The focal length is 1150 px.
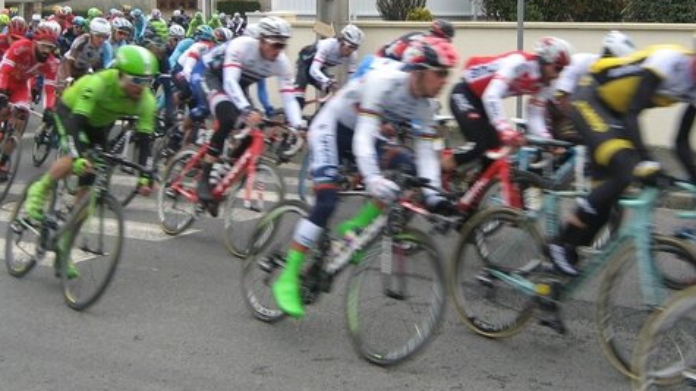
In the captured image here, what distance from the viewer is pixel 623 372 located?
20.8ft

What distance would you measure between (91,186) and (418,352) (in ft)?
9.71

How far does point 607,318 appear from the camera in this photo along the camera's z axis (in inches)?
244

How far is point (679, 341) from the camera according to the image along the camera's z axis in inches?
204

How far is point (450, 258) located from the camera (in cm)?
715

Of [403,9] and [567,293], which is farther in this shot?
[403,9]

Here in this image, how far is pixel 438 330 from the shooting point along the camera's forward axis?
6.65m

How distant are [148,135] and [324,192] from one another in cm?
227

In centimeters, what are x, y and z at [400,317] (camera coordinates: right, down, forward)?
(31, 71, 668)

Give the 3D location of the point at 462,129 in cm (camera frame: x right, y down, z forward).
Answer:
(91, -52, 909)

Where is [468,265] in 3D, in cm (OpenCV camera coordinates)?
(74, 44, 708)

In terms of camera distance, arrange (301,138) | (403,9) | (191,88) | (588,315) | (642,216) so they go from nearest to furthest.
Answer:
(642,216), (588,315), (301,138), (191,88), (403,9)

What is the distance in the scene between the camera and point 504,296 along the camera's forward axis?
7037 mm

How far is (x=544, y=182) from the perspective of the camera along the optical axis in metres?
7.79

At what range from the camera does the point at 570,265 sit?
259 inches

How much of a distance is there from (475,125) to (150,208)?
4541 mm

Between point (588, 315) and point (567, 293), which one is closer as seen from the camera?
point (567, 293)

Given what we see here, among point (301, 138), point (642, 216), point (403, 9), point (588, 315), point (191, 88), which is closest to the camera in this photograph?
point (642, 216)

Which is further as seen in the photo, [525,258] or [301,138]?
[301,138]

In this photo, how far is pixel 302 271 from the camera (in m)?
7.09

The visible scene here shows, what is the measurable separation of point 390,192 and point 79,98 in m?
3.12

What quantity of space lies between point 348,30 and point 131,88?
4.76 metres

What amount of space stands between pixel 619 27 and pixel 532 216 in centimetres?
895
